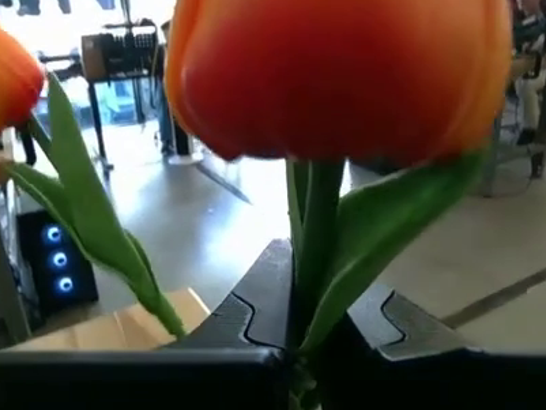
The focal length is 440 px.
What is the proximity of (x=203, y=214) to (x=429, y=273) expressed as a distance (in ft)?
4.704

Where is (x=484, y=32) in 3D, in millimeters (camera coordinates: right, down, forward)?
(30, -25, 62)

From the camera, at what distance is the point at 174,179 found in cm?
352.2

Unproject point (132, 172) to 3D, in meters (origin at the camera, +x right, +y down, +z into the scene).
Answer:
(-1.192, -0.280, 3.726)

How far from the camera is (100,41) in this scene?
3.338 meters

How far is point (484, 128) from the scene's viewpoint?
0.068 metres

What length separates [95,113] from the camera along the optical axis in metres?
3.951

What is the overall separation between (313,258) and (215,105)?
3.5 cm

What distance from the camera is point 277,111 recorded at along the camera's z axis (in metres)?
0.066

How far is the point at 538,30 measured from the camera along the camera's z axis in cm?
268.9

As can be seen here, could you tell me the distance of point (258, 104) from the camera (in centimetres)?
6.6

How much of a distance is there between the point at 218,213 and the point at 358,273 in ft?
9.243

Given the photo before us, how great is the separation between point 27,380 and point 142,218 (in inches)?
115.71

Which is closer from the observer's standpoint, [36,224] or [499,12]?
[499,12]

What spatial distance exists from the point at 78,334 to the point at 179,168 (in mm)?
3341

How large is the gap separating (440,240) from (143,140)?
2768 mm

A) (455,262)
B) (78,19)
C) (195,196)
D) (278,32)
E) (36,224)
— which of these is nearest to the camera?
(278,32)

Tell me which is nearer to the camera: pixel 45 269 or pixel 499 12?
pixel 499 12

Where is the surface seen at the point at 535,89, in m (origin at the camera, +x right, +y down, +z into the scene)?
(1.669, -0.736, 2.795)

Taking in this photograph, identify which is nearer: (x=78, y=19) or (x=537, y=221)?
(x=537, y=221)

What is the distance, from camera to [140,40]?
136.82 inches

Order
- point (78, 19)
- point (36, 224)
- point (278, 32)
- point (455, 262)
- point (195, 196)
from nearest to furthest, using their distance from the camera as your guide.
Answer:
point (278, 32) < point (36, 224) < point (455, 262) < point (195, 196) < point (78, 19)

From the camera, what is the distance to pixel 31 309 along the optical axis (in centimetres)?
175.7
